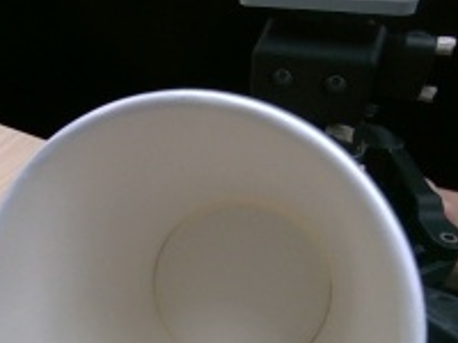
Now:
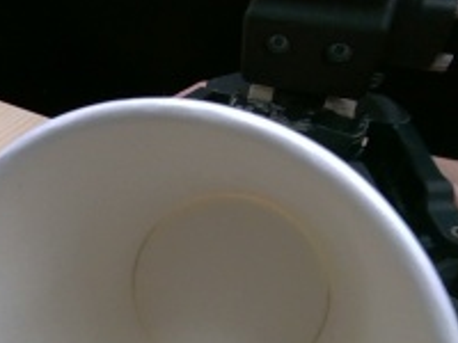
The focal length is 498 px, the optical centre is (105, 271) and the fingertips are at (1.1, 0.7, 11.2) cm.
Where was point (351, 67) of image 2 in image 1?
[347, 97]
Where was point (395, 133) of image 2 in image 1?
[389, 156]
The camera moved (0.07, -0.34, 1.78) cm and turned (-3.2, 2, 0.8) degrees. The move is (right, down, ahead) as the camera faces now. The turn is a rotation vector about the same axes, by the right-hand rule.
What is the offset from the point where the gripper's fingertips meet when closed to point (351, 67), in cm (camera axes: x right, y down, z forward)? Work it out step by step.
In image 1: (347, 97)
Lens distortion: small
Corrected for the turn = (347, 97) rotated by (3.2, -2, -0.8) degrees = (328, 65)
Parallax in x = 328 - 351 = -23 px
Pixels from centre = 328 - 105 = 223 px
Depth = (focal length * move right - pixels from centre * move ahead) / parallax = (498 * 0.07 - 223 * 1.78) / (-23) = (34.86 - 396.94) / (-23) = -362.08 / (-23) = 15.7 cm
Right of the camera = (x - centre x) * depth / focal length = (351 - 105) * 15.7 / 498 = 7.8 cm
Down from the camera = (y - centre y) * depth / focal length = (67 - 271) * 15.7 / 498 = -6.4 cm
Offset = (right, down, depth) - fingertips = (7.8, -6.4, 15.7) - (1.1, 0.7, 11.2) = (6.7, -7.1, 4.5) cm
Between the fingers? no
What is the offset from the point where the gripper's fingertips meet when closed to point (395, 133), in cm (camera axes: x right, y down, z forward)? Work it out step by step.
In image 1: (389, 156)
Lens distortion: small
Corrected for the turn = (389, 156) rotated by (3.2, -2, -0.8) degrees = (369, 125)
Parallax in x = 369 - 395 = -26 px
Pixels from centre = 369 - 105 = 264 px
Depth = (focal length * move right - pixels from centre * move ahead) / parallax = (498 * 0.07 - 264 * 1.78) / (-26) = (34.86 - 469.92) / (-26) = -435.06 / (-26) = 16.7 cm
Right of the camera = (x - centre x) * depth / focal length = (395 - 105) * 16.7 / 498 = 9.7 cm
Down from the camera = (y - centre y) * depth / focal length = (133 - 271) * 16.7 / 498 = -4.6 cm
Offset = (right, down, depth) - fingertips = (9.7, -4.6, 16.7) - (1.1, 0.7, 11.2) = (8.6, -5.3, 5.5) cm
Between the fingers? no
